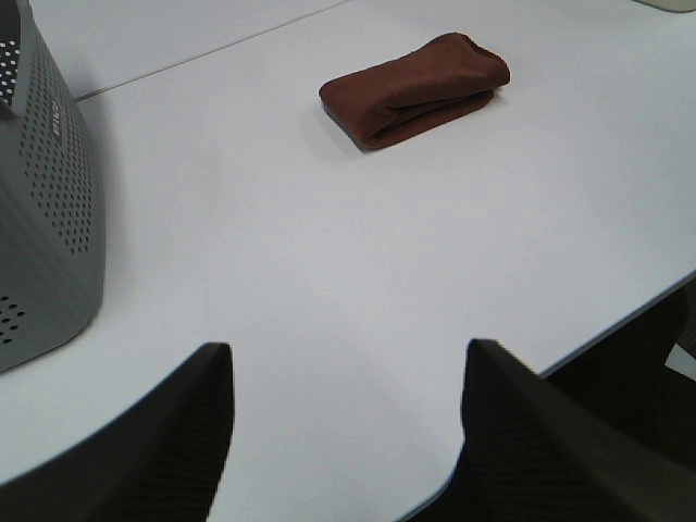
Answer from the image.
Measured point to point, the point at (48, 423) and the basket at pixel (44, 218) are 5.7 inches apart.
Measured point to point, the point at (662, 47) and the point at (539, 136) are 8.6 inches apart.
Measured point to point, the point at (365, 100) and the point at (622, 323) are 11.8 inches apart.
Measured point to point, the point at (233, 331) and the point at (481, 207) are 9.4 inches apart.
Between the point at (539, 136) and the basket at pixel (44, 218), the more distant from the lens is the point at (539, 136).
From the viewpoint of this photo, the point at (622, 323) is 15.9 inches away.
Of the point at (365, 100) and the point at (233, 331), the one sitting further away is the point at (365, 100).
The estimated depth of the point at (48, 423) from the camera is 15.1 inches.
